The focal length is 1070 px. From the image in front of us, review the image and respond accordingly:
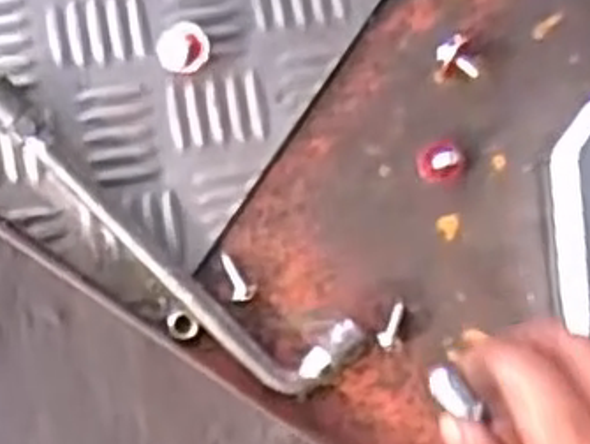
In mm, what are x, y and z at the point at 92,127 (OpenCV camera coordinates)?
(-83, -39, 436)

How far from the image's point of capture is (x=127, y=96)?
439 mm

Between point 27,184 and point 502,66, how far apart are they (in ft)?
0.684

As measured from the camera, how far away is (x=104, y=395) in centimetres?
84.9

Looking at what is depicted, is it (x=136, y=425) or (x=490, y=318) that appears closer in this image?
(x=490, y=318)

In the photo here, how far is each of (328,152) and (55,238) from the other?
0.120m

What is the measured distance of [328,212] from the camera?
1.492 feet

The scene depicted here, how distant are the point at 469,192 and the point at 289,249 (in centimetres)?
8.1

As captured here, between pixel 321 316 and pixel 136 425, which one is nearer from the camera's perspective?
pixel 321 316

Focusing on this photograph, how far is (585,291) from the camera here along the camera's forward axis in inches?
17.90

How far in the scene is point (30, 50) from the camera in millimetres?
431

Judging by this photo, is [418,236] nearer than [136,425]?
Yes

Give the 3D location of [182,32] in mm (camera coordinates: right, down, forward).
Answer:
(-46, -76, 432)

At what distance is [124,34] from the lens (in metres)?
0.439

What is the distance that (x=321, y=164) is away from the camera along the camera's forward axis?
1.495 ft

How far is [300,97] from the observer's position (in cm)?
45.4

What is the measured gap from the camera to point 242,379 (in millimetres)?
439

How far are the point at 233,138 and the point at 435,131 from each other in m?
0.086

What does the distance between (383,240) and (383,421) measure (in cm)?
7.6

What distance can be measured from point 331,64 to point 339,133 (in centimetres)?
2.9

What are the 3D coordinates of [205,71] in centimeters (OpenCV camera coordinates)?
(-3.7, -6.2, 44.5)
